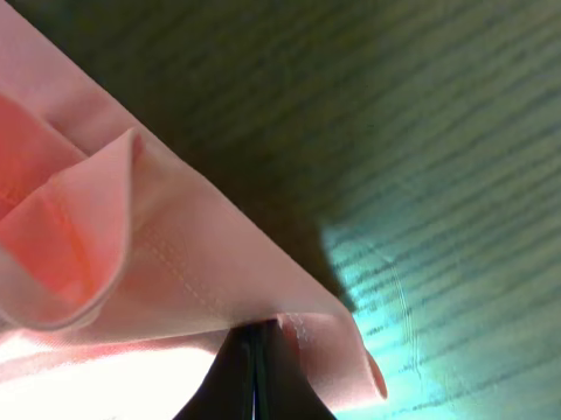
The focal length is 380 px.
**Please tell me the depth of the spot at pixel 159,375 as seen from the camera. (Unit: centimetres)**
It's roughly 9.9 cm from the lens.

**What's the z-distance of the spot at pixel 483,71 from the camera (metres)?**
0.078 m from the camera.

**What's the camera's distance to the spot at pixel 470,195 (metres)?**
Looks like 0.087 m.

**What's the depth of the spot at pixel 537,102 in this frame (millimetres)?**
81 mm, roughly.

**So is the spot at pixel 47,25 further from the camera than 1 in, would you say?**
Yes.

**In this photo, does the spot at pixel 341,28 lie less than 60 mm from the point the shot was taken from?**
No.

